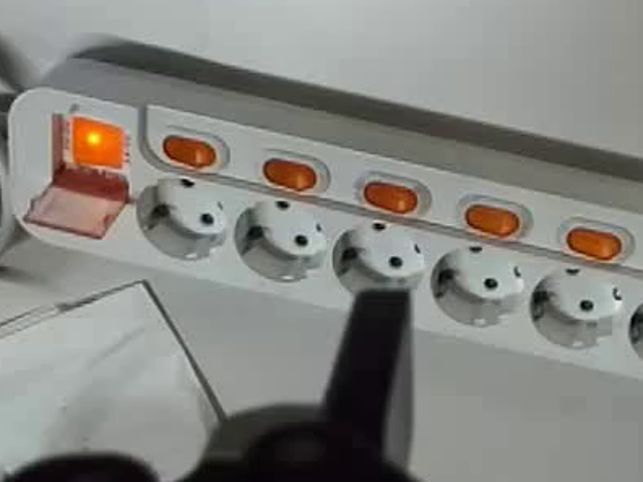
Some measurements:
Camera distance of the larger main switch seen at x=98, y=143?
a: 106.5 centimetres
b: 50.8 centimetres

b: 50.8 centimetres

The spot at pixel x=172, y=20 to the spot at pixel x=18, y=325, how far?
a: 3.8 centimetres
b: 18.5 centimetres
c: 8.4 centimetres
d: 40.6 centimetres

b: 18.5 centimetres

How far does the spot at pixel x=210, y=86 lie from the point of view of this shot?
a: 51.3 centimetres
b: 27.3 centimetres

a: 51.3 centimetres

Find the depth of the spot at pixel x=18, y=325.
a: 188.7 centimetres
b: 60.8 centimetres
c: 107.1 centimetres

b: 60.8 centimetres

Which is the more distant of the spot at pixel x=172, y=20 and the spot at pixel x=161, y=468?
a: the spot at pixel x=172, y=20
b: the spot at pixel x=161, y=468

b: the spot at pixel x=161, y=468

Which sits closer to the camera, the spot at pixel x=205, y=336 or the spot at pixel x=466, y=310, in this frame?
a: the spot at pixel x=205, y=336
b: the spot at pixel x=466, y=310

b: the spot at pixel x=466, y=310

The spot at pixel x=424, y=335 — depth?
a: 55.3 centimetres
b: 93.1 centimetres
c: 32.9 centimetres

a: 55.3 centimetres

